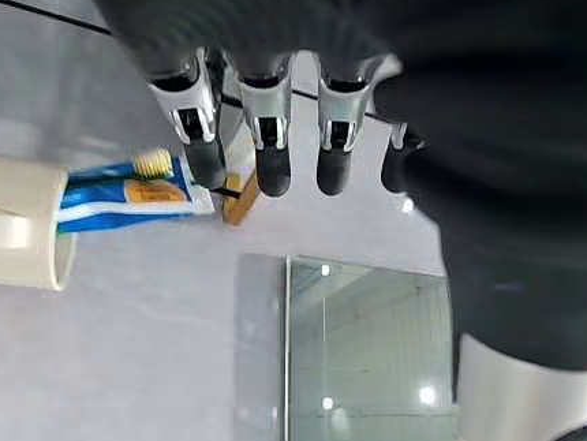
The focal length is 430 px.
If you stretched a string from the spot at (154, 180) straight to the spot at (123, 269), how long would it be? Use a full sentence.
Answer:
The distance from the spot at (154, 180) to the spot at (123, 269) is 10cm.
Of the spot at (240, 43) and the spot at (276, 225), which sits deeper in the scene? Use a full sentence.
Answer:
Checking the spot at (240, 43) against the spot at (276, 225), the farther from the camera turns out to be the spot at (276, 225).
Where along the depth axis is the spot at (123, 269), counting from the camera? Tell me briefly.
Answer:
The depth of the spot at (123, 269) is 36cm.
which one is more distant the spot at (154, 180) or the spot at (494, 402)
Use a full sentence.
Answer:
Of the spot at (154, 180) and the spot at (494, 402), the one with the larger depth is the spot at (154, 180).
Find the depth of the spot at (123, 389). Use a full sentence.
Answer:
The z-distance from the camera to the spot at (123, 389) is 32cm.
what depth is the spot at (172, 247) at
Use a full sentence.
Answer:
Along the camera's viewing axis, the spot at (172, 247) is 38cm out.
